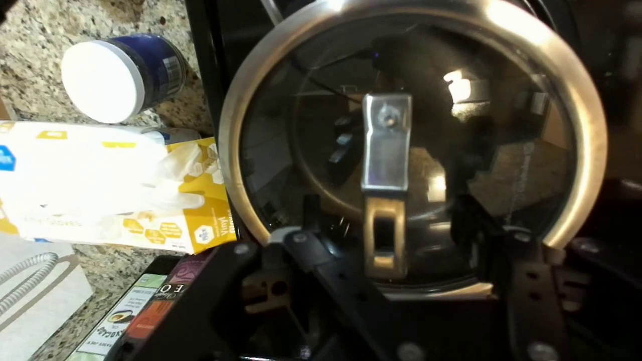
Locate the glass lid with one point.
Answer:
(326,155)

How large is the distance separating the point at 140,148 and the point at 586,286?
349 mm

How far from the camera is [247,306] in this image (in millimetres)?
109

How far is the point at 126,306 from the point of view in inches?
15.89

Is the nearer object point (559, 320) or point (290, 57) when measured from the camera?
point (559, 320)

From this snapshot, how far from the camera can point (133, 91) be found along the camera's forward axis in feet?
0.970

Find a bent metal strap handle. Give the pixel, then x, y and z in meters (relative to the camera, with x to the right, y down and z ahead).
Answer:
[387, 146], at (0.025, -0.014, 0.145)

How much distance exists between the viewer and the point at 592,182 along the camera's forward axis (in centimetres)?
15.6

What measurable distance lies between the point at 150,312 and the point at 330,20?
32.3 cm

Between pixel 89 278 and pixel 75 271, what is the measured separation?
0.403 feet

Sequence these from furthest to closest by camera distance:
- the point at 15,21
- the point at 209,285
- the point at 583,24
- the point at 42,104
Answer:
the point at 42,104, the point at 15,21, the point at 583,24, the point at 209,285

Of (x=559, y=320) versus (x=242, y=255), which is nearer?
(x=559, y=320)

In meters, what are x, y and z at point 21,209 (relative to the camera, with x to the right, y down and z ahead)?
(-0.342, 0.032, 0.418)

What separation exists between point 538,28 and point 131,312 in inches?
17.04

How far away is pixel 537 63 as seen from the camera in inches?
5.46

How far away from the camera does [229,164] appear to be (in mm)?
189

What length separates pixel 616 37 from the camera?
10.16 inches

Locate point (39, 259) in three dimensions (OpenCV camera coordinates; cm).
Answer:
(-47.1, 13.0, 61.2)

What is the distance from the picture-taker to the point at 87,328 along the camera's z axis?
0.480m
